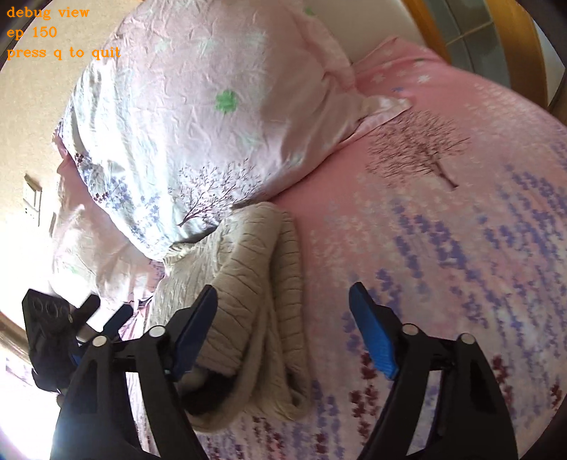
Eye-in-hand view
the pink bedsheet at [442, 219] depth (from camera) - 0.129 m
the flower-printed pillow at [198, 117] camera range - 0.189 m
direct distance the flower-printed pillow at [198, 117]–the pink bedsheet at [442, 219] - 0.236 m
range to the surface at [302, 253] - 0.207 m
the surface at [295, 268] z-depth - 0.189 m
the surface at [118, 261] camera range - 0.348 m
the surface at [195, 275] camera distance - 0.229 m
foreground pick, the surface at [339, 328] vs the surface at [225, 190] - the surface at [339, 328]
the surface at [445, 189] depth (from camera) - 0.136 m
